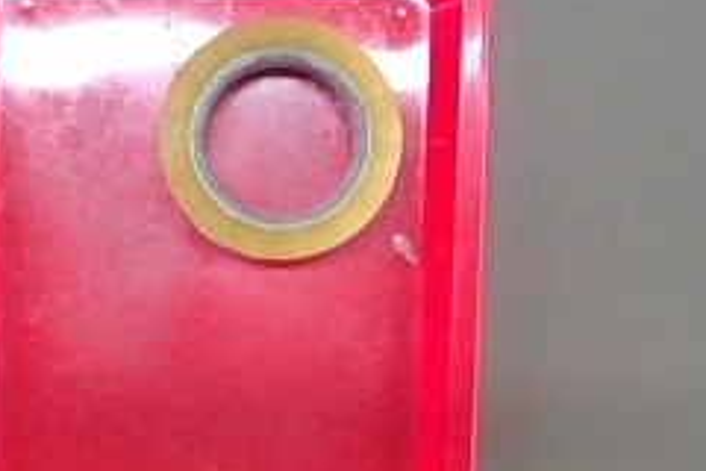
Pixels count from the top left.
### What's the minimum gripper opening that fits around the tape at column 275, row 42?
The tape at column 275, row 42: about 0.111 m.

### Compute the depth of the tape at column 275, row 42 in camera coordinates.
Roughly 0.521 m.

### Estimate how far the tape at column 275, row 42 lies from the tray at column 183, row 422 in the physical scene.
Approximately 0.198 m.

